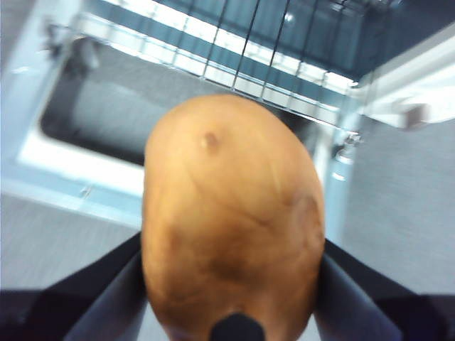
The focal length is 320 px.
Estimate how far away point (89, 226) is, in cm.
28.0
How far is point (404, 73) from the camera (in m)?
0.239
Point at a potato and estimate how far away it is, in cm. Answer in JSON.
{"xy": [231, 214], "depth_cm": 7.8}
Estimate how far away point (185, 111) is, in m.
0.090
